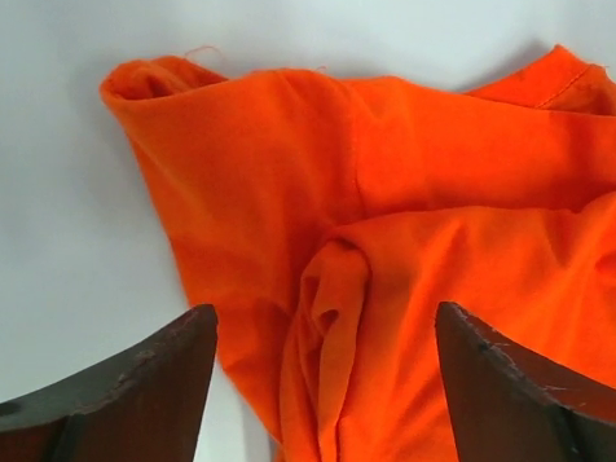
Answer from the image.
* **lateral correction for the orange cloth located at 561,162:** right
